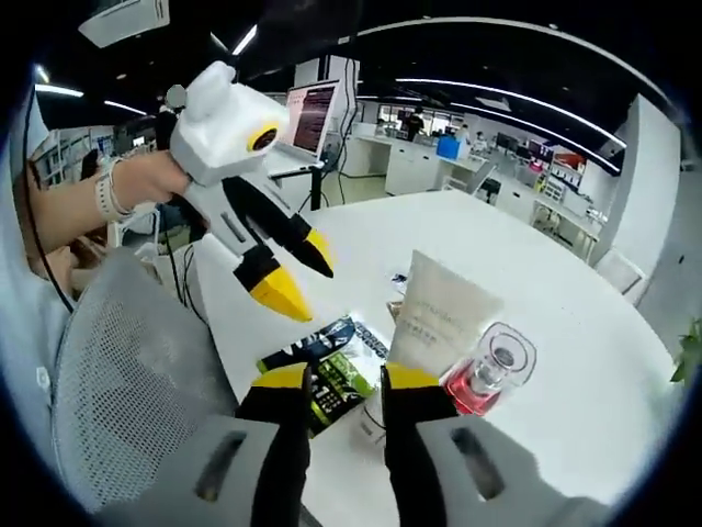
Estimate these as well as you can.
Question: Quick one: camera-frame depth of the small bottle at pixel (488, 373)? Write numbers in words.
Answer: ten centimetres

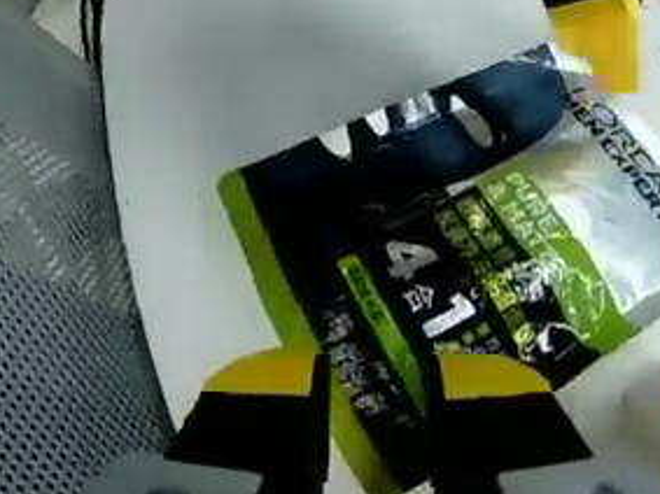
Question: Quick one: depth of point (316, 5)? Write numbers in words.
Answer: twenty centimetres

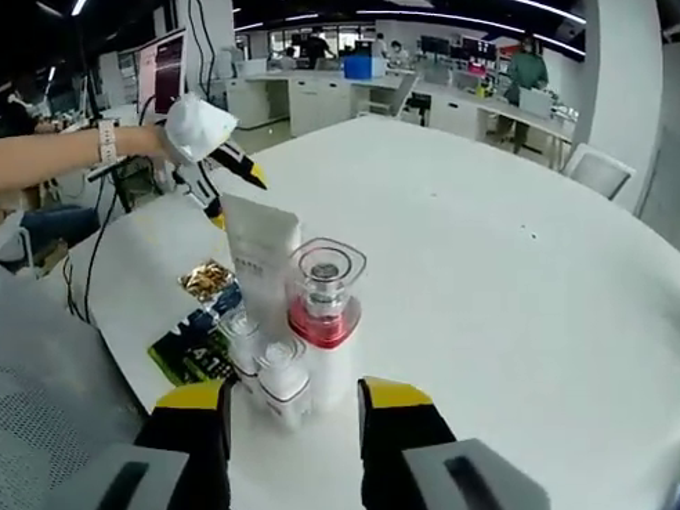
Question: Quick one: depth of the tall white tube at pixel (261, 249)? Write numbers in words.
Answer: seventeen centimetres

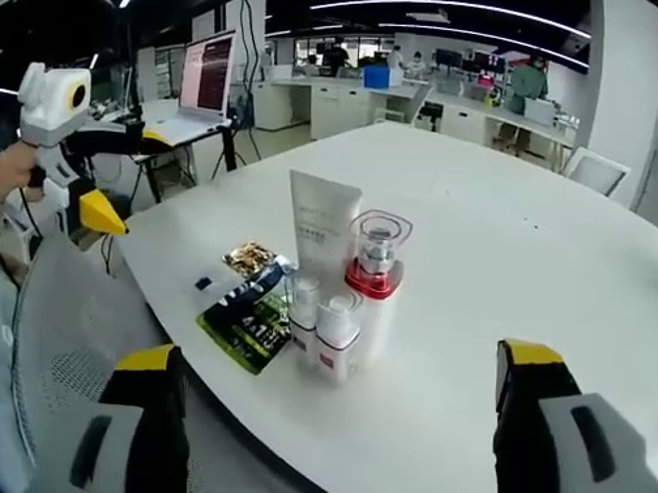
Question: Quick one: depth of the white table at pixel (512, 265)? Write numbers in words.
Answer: thirty-eight centimetres

